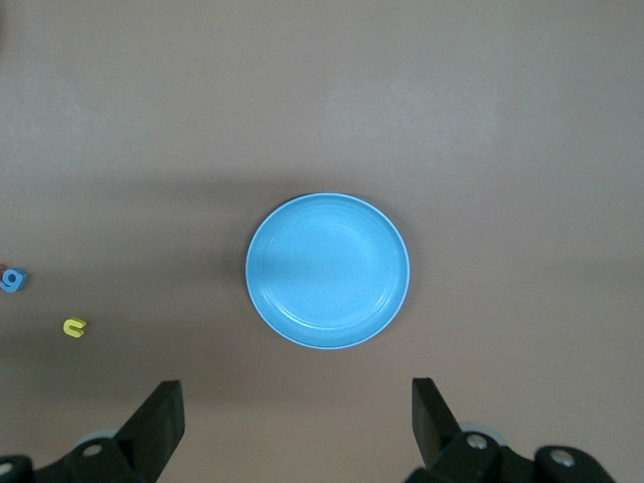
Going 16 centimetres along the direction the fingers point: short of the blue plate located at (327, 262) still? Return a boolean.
true
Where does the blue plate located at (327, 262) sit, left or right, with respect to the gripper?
right
